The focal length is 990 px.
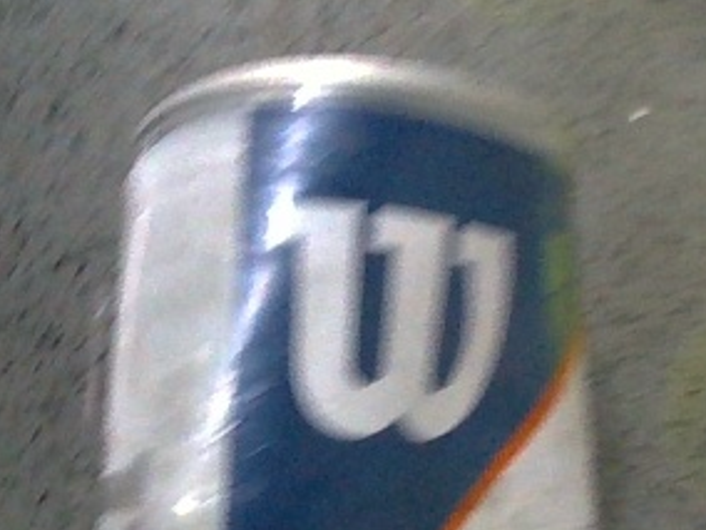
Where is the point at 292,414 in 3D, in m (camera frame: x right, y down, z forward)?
(-0.008, 0.020, 0.135)

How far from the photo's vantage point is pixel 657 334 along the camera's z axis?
228mm

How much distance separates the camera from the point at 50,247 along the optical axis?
190mm

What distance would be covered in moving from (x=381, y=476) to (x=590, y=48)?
6.14 inches

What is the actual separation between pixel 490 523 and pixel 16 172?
4.36 inches

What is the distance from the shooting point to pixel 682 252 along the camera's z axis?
0.24 m

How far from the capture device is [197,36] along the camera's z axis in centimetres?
21.7

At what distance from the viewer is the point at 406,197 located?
14.7cm

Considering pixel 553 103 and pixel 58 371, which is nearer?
pixel 58 371

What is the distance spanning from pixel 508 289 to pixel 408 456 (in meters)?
0.03

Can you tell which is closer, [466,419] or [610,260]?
[466,419]

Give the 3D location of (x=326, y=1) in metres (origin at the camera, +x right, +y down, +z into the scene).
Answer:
(-0.005, -0.058, 0.233)

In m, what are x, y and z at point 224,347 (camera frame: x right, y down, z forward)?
(-0.018, 0.012, 0.140)

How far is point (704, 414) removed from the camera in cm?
22.3

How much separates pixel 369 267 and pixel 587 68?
134 mm

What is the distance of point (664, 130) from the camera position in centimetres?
25.4

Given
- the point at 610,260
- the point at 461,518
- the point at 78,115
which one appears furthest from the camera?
the point at 610,260

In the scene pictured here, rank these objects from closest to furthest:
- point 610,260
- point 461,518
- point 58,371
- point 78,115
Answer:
point 461,518, point 58,371, point 78,115, point 610,260

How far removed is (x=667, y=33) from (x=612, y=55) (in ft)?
0.07

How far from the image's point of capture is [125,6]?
0.707 feet

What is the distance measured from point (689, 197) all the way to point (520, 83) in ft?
0.17

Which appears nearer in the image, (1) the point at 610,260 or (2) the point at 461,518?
(2) the point at 461,518

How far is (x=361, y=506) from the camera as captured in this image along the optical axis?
0.14 metres
